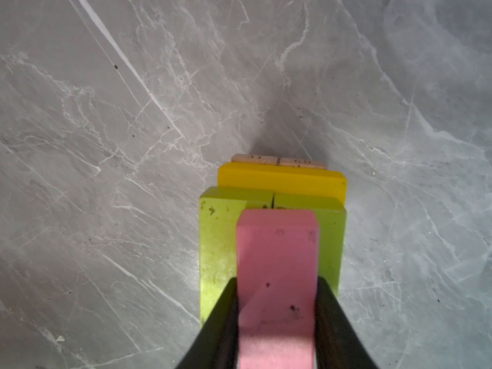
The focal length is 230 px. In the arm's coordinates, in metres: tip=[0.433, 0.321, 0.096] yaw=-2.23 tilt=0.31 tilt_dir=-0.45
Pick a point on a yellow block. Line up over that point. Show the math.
Yellow block: at (281, 179)
Going straight down, the gripper lands at: (274, 289)
Error right in the picture ~ 0.002 m
Error up in the picture ~ 0.038 m
Picture right, in the arm's axes = (cos(yaw), sin(yaw)) = (cos(-2.23), sin(-2.23)) = (-0.612, -0.790)
Picture up, in the arm's axes = (-sin(yaw), cos(yaw)) = (0.790, -0.612)
Move = error right * picture right + error up * picture up = 0.002 * (-0.612, -0.790) + 0.038 * (0.790, -0.612) = (0.029, -0.025) m
Goal = tip + move = (0.433, 0.321) + (0.029, -0.025) = (0.462, 0.296) m
Length of the move = sqrt(0.029**2 + (-0.025)**2) = 0.038 m
Lined up before the move (within 0.02 m)? 0.038 >= 0.02, so no
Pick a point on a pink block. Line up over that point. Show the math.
Pink block: at (276, 235)
Going straight down, the gripper lands at: (274, 289)
Error right in the picture ~ 0.002 m
Error up in the picture ~ 0.029 m
Picture right, in the arm's axes = (cos(yaw), sin(yaw)) = (cos(-2.23), sin(-2.23)) = (-0.612, -0.790)
Picture up, in the arm's axes = (-sin(yaw), cos(yaw)) = (0.790, -0.612)
Move = error right * picture right + error up * picture up = 0.002 * (-0.612, -0.790) + 0.029 * (0.790, -0.612) = (0.022, -0.019) m
Goal = tip + move = (0.433, 0.321) + (0.022, -0.019) = (0.455, 0.302) m
Length of the move = sqrt(0.022**2 + (-0.019)**2) = 0.029 m
Lined up before the move (within 0.02 m)? 0.029 >= 0.02, so no
